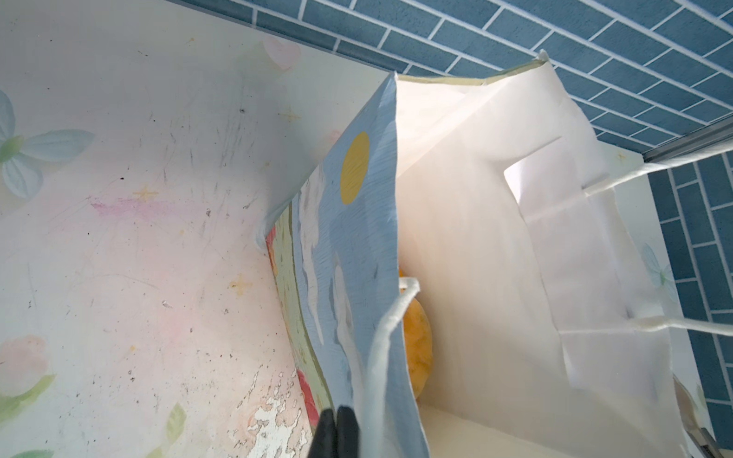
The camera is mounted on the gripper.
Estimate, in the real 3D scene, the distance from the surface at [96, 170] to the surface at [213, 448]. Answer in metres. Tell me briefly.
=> The Euclidean distance from the surface at [96, 170] to the surface at [213, 448] measures 0.296 meters.
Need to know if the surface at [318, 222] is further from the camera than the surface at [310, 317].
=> No
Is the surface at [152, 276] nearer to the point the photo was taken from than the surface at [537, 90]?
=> No
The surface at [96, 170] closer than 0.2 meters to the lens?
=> No
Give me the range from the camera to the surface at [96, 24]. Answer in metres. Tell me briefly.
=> The distance between the lens and the surface at [96, 24] is 0.350 meters.
